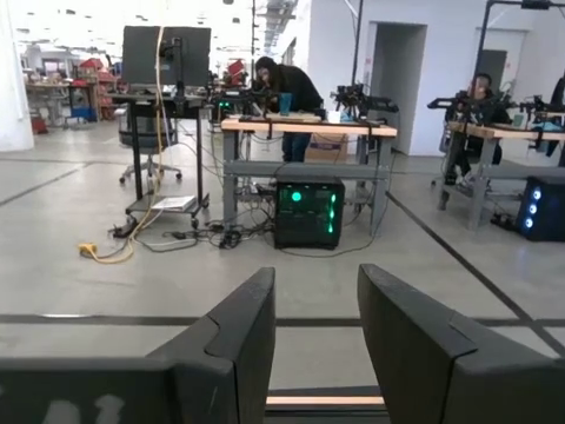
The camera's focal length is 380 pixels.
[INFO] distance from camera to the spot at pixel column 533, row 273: 97.1 inches
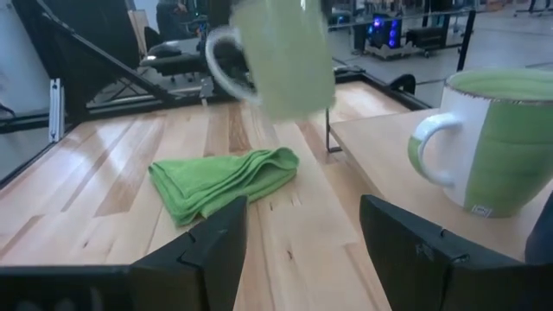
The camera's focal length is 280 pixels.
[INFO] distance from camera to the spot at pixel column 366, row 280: 9.5 inches
